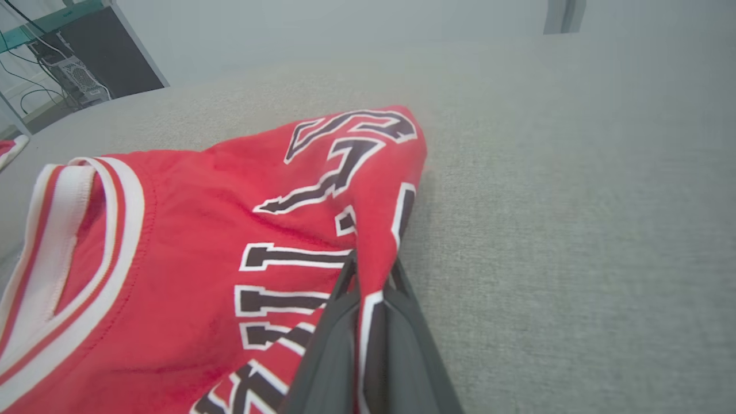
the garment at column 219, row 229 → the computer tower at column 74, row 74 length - 1.392 m
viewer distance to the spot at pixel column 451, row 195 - 0.156 m
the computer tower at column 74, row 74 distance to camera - 0.954 m
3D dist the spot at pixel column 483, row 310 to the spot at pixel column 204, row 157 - 0.167 m
